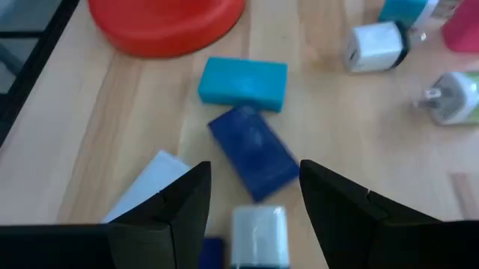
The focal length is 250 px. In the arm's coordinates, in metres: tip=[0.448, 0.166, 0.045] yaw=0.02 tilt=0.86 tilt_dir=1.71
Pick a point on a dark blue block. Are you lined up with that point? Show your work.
Dark blue block: at (265, 164)
Where the gripper would land if lowered straight down: (266, 194)
Gap right in the image ~ 0.000 m
Gap up in the image ~ 0.017 m
Image right, in the arm's axes = (cos(yaw), sin(yaw)) = (cos(0.02), sin(0.02)) = (1.000, 0.020)
Image up, in the arm's axes = (-sin(yaw), cos(yaw)) = (-0.020, 1.000)
Move = gap right * image right + gap up * image up = 0.000 * (1.000, 0.020) + 0.017 * (-0.020, 1.000) = (0.000, 0.017) m
Target = tip + move = (0.448, 0.166) + (0.000, 0.017) = (0.448, 0.183) m
Length of the move = sqrt(0.000**2 + 0.017**2) = 0.017 m
Lined up (within 0.02 m)? 0.017 < 0.02, so yes
